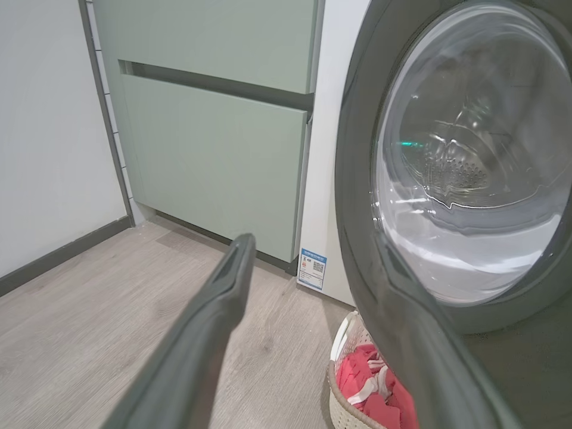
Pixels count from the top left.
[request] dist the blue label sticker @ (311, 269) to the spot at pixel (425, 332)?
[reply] 683 mm
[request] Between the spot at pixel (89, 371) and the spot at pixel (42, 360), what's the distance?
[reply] 112 mm
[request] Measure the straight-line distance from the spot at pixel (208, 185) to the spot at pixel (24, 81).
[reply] 450 mm
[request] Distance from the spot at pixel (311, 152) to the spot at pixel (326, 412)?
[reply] 498 mm
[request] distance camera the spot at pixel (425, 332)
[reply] 68 mm
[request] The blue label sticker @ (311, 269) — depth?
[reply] 741 mm
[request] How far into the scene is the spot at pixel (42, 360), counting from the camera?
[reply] 660 mm
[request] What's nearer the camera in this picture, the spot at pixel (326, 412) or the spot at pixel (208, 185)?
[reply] the spot at pixel (326, 412)
